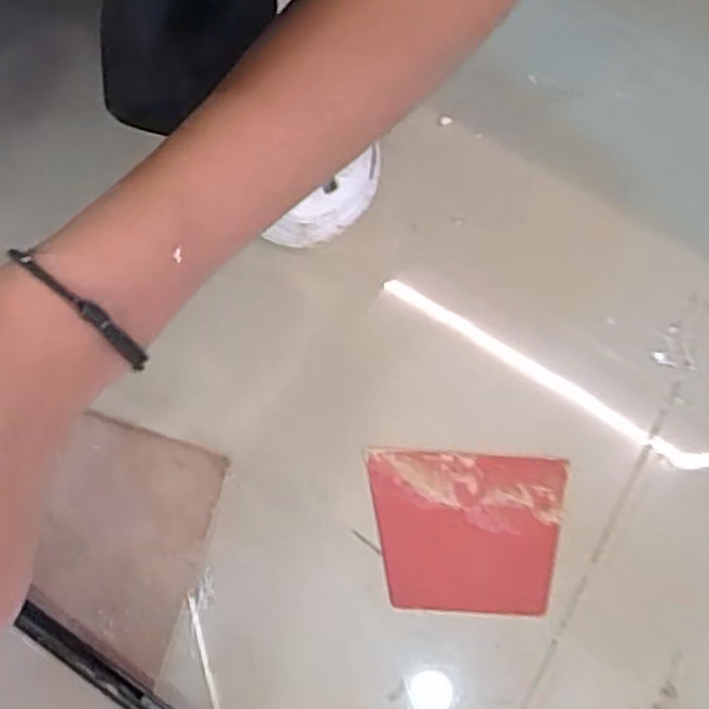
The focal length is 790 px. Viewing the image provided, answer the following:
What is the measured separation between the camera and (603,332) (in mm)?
497

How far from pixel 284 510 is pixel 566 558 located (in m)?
0.16

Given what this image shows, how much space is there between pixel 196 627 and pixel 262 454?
9.6 centimetres

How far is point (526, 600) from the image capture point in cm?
46.2

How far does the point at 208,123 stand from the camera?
23.4cm

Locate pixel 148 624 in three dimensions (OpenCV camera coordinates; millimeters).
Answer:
(-110, 138, 430)

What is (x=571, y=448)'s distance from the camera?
0.47 metres

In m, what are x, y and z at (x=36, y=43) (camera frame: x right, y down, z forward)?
(-0.216, -0.211, 0.495)

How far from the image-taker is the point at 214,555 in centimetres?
44.7

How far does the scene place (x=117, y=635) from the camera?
16.77 inches

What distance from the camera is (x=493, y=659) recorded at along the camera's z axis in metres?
0.46

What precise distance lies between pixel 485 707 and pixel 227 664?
0.14m

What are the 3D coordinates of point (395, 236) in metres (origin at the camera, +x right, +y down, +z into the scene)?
(0.024, -0.077, 0.491)

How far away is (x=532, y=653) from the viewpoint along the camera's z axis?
1.520 ft

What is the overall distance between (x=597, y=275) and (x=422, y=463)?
161mm

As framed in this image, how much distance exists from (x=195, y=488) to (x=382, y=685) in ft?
0.47

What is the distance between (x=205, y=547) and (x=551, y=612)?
0.19 m

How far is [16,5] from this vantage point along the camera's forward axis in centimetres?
49.3
